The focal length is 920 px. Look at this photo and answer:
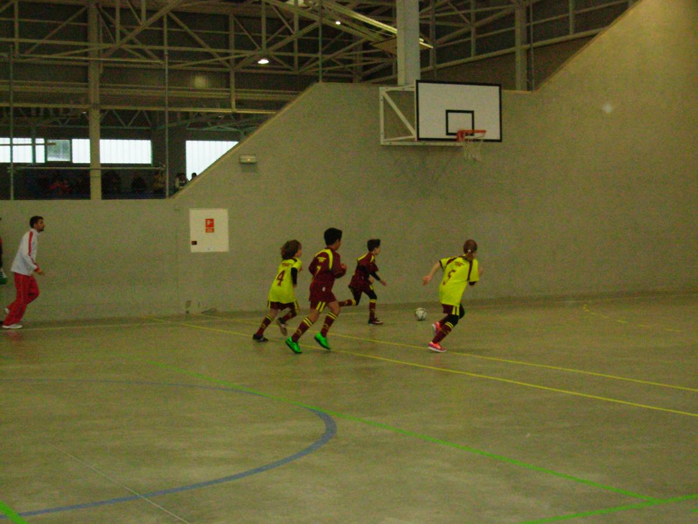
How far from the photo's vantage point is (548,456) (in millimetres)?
6871

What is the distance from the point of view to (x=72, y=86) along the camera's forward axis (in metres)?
30.6

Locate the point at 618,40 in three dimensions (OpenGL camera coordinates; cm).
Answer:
(692, 568, -2366)

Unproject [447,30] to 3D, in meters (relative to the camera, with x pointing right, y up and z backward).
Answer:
(3.36, 7.93, -31.64)

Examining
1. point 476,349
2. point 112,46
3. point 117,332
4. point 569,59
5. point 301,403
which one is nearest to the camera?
point 301,403

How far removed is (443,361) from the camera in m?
12.2

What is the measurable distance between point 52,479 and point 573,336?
10326mm

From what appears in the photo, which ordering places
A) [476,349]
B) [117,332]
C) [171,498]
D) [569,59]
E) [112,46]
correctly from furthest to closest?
[112,46]
[569,59]
[117,332]
[476,349]
[171,498]

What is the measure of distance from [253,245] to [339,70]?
17.5m

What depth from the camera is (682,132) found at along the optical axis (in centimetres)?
2480

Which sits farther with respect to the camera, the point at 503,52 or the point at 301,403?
the point at 503,52

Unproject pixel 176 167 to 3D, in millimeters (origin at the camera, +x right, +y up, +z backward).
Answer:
(-7883, 4294, -42156)

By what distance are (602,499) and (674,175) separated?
68.2 ft

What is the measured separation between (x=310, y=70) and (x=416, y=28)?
45.6 ft

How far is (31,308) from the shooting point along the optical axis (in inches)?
731

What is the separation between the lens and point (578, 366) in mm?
11641

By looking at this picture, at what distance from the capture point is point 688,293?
78.3 ft

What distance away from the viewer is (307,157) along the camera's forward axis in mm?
20906

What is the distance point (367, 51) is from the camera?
29375mm

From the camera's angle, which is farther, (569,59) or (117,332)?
(569,59)

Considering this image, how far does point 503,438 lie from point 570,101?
17.4 m

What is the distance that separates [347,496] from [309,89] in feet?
52.4

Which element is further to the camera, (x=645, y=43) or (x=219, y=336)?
(x=645, y=43)
